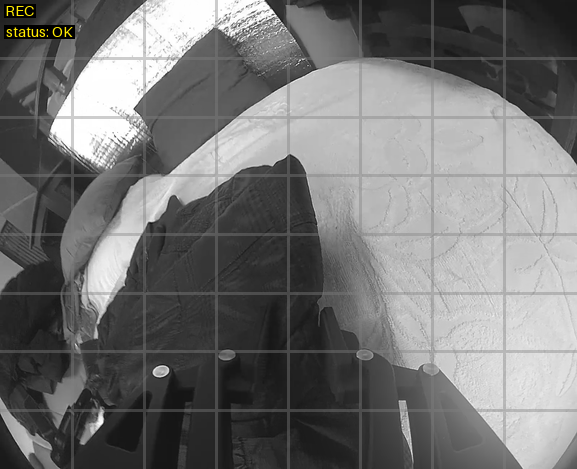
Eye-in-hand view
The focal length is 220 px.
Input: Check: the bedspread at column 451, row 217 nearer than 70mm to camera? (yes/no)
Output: no
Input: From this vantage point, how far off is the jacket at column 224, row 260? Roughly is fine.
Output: ~144mm
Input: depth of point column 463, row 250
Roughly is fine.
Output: ~105mm
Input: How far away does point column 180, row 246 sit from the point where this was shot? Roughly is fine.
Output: ~224mm
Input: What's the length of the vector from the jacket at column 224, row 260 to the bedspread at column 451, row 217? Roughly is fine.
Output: ~155mm
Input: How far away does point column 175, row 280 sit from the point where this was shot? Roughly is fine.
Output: ~177mm
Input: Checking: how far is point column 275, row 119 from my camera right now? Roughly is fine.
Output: ~313mm
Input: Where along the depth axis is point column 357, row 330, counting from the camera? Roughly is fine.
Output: ~120mm
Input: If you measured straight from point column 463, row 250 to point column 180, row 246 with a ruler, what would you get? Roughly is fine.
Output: ~256mm
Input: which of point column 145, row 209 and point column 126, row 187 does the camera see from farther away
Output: point column 126, row 187
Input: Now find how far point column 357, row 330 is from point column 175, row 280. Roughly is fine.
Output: ~154mm
